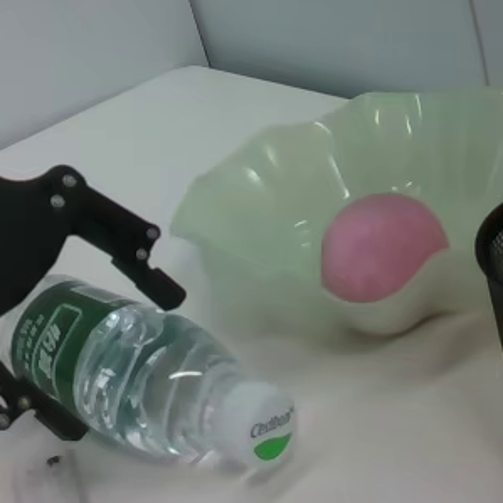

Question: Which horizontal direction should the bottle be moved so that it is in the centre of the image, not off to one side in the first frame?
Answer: Right.

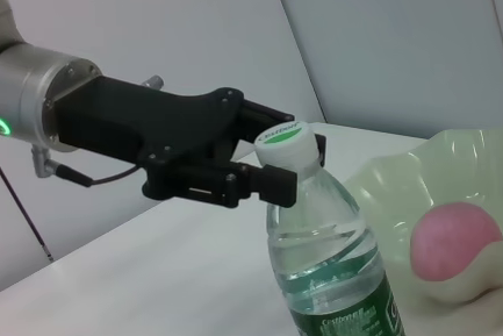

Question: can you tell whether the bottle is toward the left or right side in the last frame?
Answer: Right.

